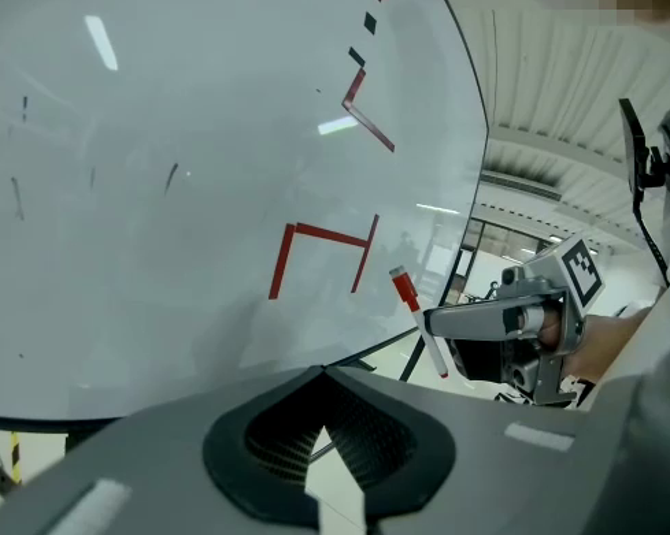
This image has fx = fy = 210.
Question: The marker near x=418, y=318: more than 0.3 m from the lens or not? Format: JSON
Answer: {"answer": false}

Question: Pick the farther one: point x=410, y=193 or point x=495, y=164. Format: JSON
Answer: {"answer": "point x=495, y=164"}

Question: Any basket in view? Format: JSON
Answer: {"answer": false}

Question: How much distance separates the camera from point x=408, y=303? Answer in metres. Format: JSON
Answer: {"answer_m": 0.178}

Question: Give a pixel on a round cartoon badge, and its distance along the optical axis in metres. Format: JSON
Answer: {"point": null, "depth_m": null}

